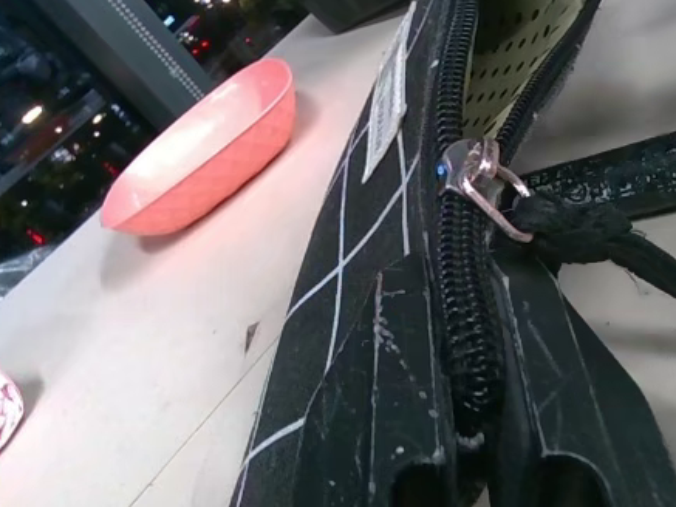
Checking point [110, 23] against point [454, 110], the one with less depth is point [454, 110].
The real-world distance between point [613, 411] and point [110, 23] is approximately 76 cm.
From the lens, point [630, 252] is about 9 cm away.
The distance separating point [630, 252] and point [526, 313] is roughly 3 cm.
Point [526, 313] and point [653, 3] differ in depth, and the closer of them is point [526, 313].
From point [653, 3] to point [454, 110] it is 16 cm.
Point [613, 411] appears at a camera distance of 6 cm.
